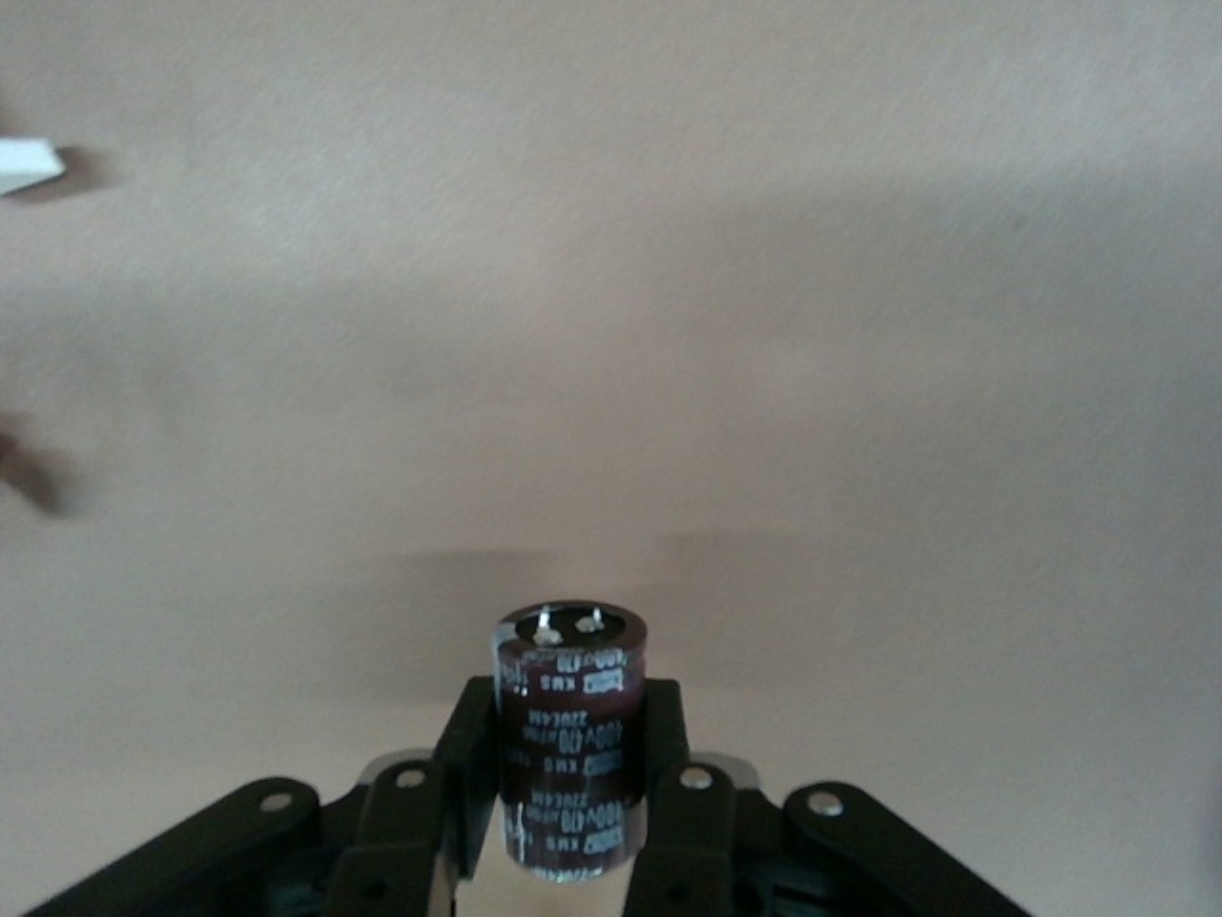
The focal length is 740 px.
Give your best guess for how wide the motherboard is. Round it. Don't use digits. No motherboard in this image
Does the photo show an electrolytic capacitor? Yep
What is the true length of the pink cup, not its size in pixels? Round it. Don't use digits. Not in the image
